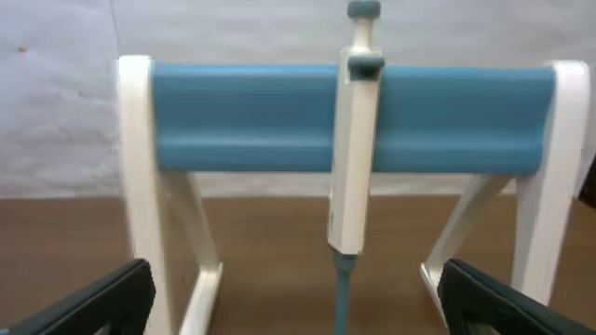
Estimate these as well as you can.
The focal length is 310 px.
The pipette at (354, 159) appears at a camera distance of 0.187 m.
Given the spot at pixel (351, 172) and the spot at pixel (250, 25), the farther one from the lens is the spot at pixel (250, 25).
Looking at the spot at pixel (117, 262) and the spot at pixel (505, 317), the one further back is the spot at pixel (117, 262).
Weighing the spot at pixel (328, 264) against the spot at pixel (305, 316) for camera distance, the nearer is the spot at pixel (305, 316).
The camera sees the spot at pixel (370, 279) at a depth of 0.393 m.
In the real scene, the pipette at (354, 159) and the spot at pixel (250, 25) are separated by 0.344 m, point to point.
